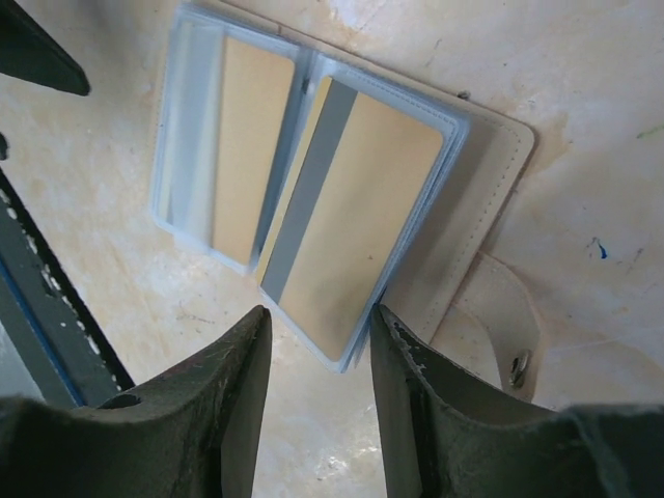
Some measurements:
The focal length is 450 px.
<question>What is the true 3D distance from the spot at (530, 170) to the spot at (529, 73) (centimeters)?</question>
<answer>approximately 2.7 centimeters</answer>
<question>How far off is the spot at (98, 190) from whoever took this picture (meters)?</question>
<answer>approximately 0.268 meters</answer>
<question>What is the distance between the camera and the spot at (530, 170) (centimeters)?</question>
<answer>approximately 13.2 centimeters</answer>
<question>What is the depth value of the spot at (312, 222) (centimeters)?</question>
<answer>approximately 16.1 centimeters</answer>
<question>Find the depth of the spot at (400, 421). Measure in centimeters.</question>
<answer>approximately 8.7 centimeters</answer>
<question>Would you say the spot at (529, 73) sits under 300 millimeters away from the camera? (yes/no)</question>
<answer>yes</answer>
